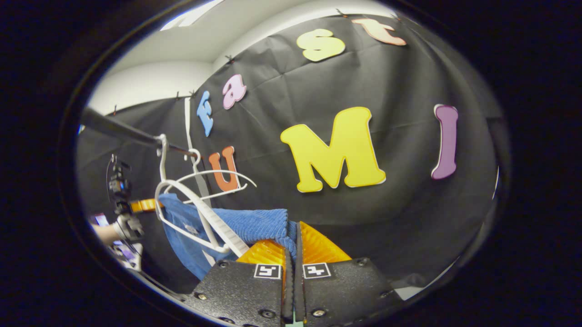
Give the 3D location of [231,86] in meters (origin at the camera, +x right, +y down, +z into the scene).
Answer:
(-0.363, -0.551, 0.689)

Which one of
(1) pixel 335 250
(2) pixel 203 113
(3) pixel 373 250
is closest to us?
(1) pixel 335 250

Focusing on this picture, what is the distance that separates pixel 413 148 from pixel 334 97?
340 mm

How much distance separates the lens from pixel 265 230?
0.376 ft

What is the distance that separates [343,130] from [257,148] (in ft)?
1.311

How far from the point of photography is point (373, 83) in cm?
36.6

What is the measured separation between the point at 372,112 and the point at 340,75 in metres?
0.203

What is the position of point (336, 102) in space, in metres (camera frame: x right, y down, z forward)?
(0.156, -0.261, 0.454)

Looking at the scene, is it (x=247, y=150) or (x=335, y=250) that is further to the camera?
(x=247, y=150)

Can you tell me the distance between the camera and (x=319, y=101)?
48.5cm

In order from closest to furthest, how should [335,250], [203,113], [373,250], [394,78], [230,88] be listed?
[335,250] < [394,78] < [373,250] < [230,88] < [203,113]

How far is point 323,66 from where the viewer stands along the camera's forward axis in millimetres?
441

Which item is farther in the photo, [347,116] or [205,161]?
[205,161]

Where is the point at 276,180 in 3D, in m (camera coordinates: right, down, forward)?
(-0.072, 0.067, 0.650)

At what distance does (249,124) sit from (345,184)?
53.9 centimetres

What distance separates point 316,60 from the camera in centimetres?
44.6

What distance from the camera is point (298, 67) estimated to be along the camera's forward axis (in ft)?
1.624

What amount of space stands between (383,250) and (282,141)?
73.9cm

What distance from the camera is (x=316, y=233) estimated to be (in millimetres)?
118

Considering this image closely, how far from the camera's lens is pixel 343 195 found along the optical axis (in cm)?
51.2

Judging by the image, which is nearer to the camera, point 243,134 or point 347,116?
point 347,116

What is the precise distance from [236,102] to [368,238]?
1.006 meters

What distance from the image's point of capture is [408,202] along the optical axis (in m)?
0.393
